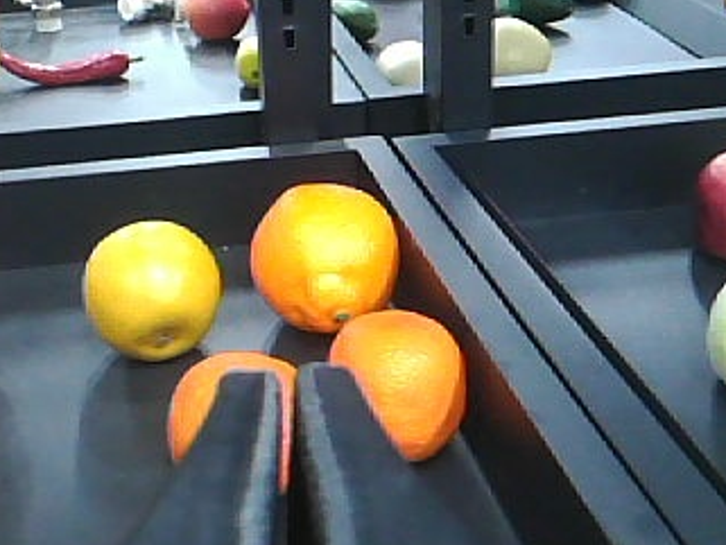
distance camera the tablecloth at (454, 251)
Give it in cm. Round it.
can't see any tablecloth
Find any oranges and give the pixel.
(326, 256)
Depth reading at the spot at (605, 507) in cm? Round it.
47 cm
